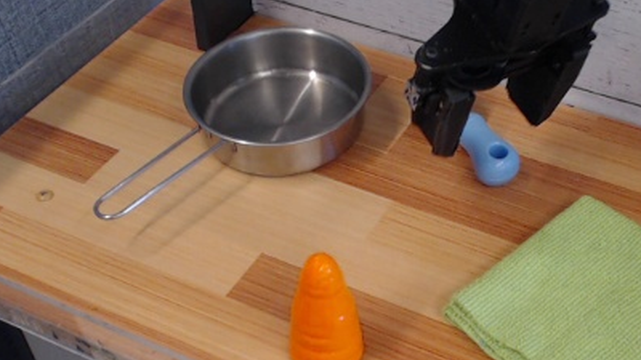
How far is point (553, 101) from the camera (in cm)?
47.2
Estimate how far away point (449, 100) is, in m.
0.414
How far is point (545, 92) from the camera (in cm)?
46.7
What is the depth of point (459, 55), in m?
0.407
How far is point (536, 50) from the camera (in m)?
0.418
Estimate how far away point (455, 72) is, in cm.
41.6
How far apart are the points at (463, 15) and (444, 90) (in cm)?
3.5
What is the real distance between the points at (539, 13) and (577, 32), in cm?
5.1
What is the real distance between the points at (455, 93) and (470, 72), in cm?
1.8
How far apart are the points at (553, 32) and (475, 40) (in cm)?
3.5
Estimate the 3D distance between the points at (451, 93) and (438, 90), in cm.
0.7
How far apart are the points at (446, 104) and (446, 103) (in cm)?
0.1
